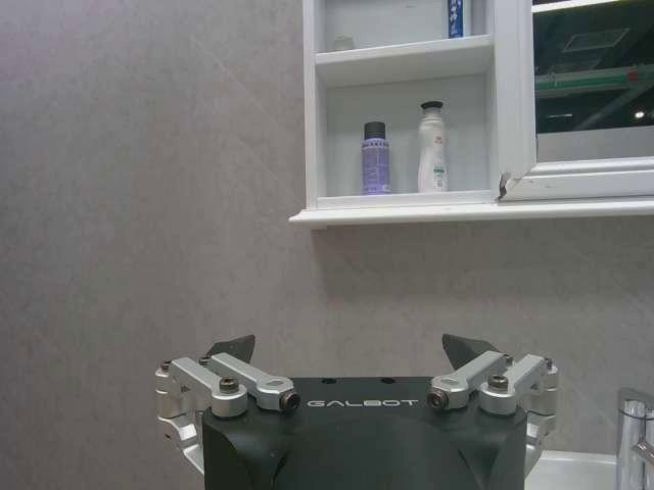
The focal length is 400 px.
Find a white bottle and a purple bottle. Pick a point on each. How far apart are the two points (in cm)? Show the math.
White bottle: at (432, 150), depth: about 61.0 cm
Purple bottle: at (374, 159), depth: about 62.1 cm
Offset across the image: about 8.9 cm
Depth offset = 62.1 - 61.0 = 1.1 cm
Straight-line distance = sqrt(offset across the image^2 + depth offset^2) = sqrt(8.9^2 + 1.1^2) = 9.0 cm
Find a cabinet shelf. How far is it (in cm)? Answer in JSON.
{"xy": [409, 210], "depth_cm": 56.2}
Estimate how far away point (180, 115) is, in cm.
76.4
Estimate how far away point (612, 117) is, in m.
0.547
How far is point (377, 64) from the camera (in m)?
0.614
